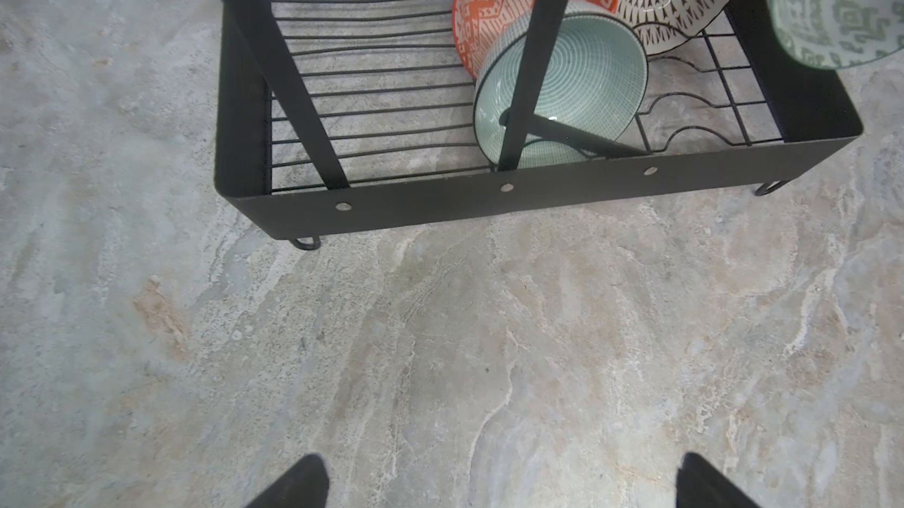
* **jaw tips to the rack near (376, 106) forward along the approach axis:** 25.4 cm
* **the bowl near (594, 84) alignment move from the gripper's centerline:** 6.4 cm to the right, 8.1 cm up
* **end effector lateral offset to the rack near (376, 106):** 9.8 cm to the left
* **the bowl near (594, 84) ahead of fingertips along the approach axis:** 20.2 cm
